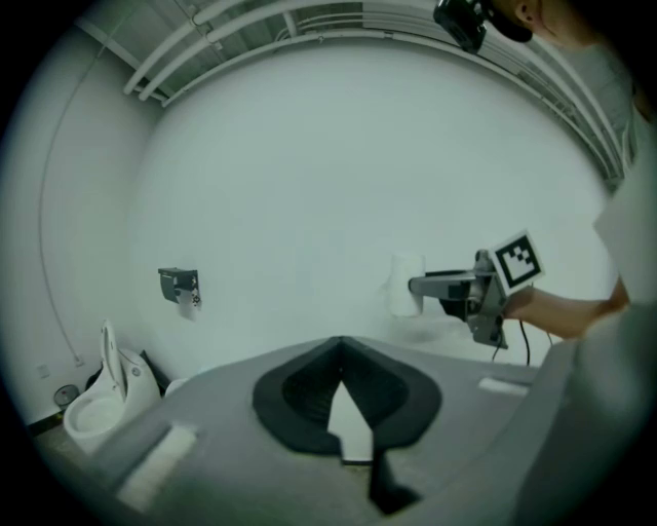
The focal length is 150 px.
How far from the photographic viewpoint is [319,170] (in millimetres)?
481

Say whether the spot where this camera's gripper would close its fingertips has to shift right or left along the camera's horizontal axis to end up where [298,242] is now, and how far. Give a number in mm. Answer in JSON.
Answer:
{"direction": "left", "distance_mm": 114}

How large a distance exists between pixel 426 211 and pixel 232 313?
76.3 cm

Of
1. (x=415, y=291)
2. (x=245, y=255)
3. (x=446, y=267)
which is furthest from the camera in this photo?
(x=245, y=255)

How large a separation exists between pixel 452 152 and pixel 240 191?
2.712 ft

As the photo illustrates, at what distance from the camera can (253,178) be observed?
51.0 cm

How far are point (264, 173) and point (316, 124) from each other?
0.28 m

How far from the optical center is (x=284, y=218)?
489 mm

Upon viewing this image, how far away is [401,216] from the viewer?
0.45 meters

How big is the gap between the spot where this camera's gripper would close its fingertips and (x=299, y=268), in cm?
38.5

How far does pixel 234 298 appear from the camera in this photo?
0.50 metres

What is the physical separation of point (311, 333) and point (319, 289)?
0.485 ft

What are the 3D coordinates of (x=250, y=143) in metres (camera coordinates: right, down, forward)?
(-0.344, -0.502, 0.521)

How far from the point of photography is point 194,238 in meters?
0.54

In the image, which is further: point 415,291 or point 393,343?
point 393,343

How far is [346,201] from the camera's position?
467 millimetres

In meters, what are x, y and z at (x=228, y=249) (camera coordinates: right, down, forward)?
(-0.383, -0.045, 0.511)

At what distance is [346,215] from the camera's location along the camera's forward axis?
46.6 centimetres

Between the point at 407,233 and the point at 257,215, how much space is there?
19.74 inches

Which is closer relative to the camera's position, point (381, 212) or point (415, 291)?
point (415, 291)

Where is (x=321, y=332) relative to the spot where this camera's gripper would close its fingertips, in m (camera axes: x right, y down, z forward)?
(-0.040, 0.172, 0.353)

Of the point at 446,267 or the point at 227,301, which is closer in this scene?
the point at 446,267

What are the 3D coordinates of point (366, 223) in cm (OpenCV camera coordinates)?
(10.7, -11.5, 45.8)

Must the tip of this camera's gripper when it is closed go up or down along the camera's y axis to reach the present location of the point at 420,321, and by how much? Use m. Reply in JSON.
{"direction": "down", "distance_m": 0.135}

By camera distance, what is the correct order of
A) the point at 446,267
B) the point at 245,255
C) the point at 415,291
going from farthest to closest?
the point at 245,255
the point at 446,267
the point at 415,291

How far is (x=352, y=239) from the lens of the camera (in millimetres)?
461

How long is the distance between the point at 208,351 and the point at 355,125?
43.43 inches
